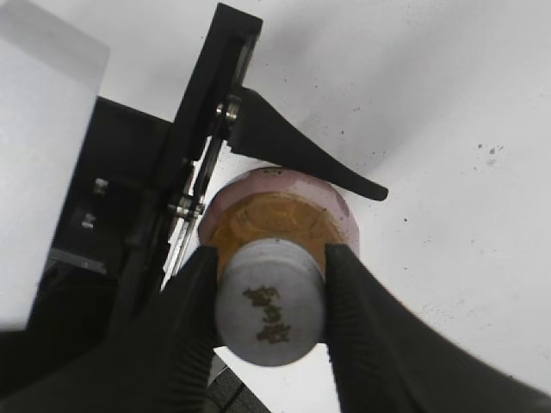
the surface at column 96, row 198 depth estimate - 14 cm
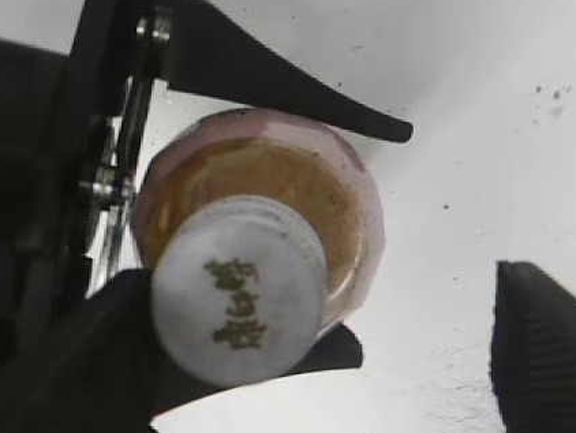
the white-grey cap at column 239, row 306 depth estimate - 12 cm
